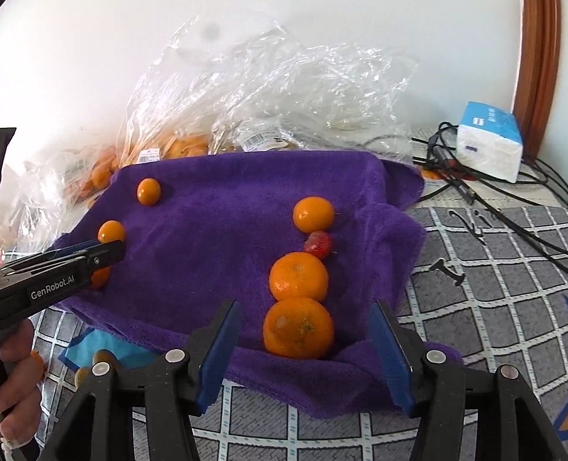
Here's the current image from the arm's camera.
| the strawberry at (x=318, y=245) camera distance | 19 centimetres |
| the spot at (x=383, y=272) vs the tissue pack at (x=490, y=142) nearer | the spot at (x=383, y=272) |
| camera-to-checked grey cloth at (x=473, y=288) distance | 16 centimetres |
| the tissue pack at (x=490, y=142)–the strawberry at (x=318, y=245) distance | 25 centimetres |
| the spot at (x=526, y=313) vs the spot at (x=208, y=44) nearer | the spot at (x=526, y=313) |
| d(the spot at (x=208, y=44), the checked grey cloth at (x=473, y=288)) | 45 centimetres |
| lens-to-spot at (x=247, y=199) distance | 27 centimetres |
| distance to the spot at (x=302, y=106) minus distance to the spot at (x=290, y=425) | 19 centimetres |
